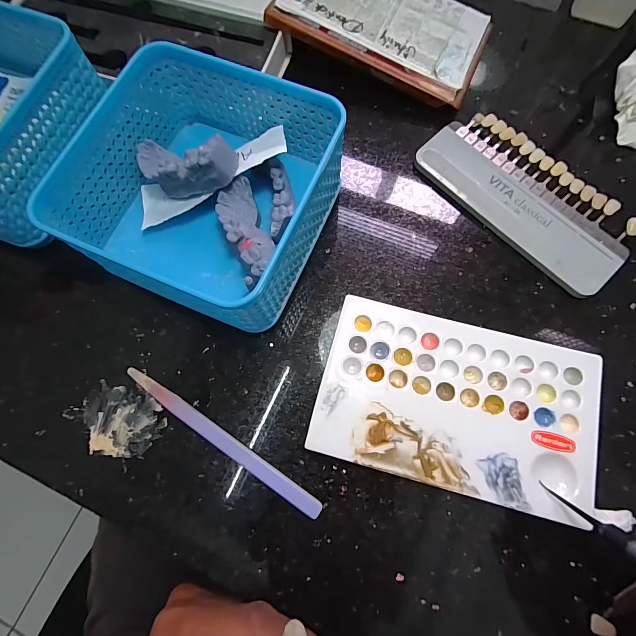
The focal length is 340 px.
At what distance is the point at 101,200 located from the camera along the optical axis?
8.17 inches

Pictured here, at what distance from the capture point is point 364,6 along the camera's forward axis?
0.246m

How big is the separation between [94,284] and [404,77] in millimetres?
261

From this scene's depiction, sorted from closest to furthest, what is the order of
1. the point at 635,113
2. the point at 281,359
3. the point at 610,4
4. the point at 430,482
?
the point at 430,482 < the point at 281,359 < the point at 635,113 < the point at 610,4

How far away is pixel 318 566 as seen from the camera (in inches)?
7.15

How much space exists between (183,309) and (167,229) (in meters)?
0.057

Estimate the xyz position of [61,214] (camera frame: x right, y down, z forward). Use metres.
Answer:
(-0.142, -0.057, 0.185)

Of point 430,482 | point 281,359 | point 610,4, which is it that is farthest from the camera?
point 610,4

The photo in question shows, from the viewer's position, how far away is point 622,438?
19.3cm

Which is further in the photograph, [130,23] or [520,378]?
[130,23]

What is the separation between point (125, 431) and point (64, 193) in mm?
139

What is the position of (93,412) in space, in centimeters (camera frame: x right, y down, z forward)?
(-13.7, 5.8, 20.5)

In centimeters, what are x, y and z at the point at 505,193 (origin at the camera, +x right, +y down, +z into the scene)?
(12.8, -8.5, 23.0)

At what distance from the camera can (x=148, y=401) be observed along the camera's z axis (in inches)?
8.07

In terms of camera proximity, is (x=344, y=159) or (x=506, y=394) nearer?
(x=506, y=394)

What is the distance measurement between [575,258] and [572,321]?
0.134 ft

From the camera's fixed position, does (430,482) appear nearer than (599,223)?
Yes

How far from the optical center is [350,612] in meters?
0.175

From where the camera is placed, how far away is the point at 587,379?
0.192 m

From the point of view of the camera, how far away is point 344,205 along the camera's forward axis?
23.6cm

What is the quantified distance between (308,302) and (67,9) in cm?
30.3

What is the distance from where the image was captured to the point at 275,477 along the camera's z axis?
19.2cm

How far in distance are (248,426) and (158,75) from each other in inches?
8.80
